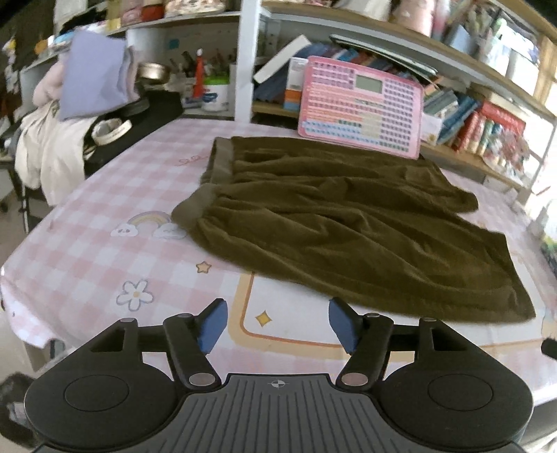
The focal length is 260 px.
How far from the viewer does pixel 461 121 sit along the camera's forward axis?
56.7cm

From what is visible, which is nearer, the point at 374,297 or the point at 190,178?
the point at 374,297

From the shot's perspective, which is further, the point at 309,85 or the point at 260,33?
the point at 260,33

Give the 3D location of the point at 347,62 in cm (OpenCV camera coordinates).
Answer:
(17.1, -44.0, 52.2)

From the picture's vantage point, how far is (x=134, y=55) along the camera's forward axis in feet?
1.456

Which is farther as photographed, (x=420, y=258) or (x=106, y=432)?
(x=420, y=258)

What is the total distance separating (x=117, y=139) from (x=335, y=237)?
0.478 m

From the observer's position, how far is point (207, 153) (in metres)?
0.468

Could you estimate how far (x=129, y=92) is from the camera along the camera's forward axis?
44.1 cm

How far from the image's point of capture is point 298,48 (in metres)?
0.495

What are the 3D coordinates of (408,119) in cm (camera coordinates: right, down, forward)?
(33.1, -31.0, 55.7)

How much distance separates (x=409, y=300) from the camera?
0.814 feet

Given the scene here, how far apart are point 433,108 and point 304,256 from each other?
2.092ft

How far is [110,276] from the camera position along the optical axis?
23.7cm

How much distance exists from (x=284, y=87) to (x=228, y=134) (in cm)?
22.9

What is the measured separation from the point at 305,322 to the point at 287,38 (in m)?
0.872

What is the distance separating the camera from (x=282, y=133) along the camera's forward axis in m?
0.583
